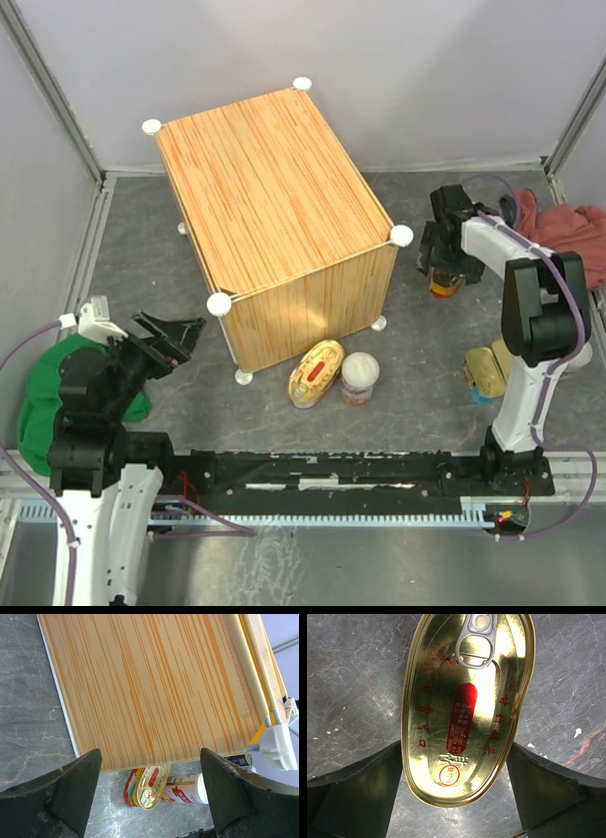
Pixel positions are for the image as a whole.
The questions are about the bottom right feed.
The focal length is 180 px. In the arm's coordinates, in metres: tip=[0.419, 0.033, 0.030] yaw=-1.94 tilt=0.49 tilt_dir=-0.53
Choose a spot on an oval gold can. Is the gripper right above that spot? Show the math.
Oval gold can: at (465, 707)
Going straight down, the gripper lands at: (454, 747)
Gap right in the picture ~ 0.006 m
Gap up in the picture ~ 0.041 m
Picture right, in the arm's axes = (cos(yaw), sin(yaw)) = (cos(-1.94), sin(-1.94)) = (-0.361, -0.933)
Picture up, in the arm's axes = (-sin(yaw), cos(yaw)) = (0.933, -0.361)
Move = gap right * picture right + gap up * picture up = 0.006 * (-0.361, -0.933) + 0.041 * (0.933, -0.361) = (0.036, -0.020) m
Goal = tip + move = (0.419, 0.033) + (0.036, -0.020) = (0.455, 0.013) m
Distance to move = sqrt(0.036**2 + (-0.020)**2) = 0.041 m
Lined up (within 0.02 m)? 0.041 >= 0.02, so no
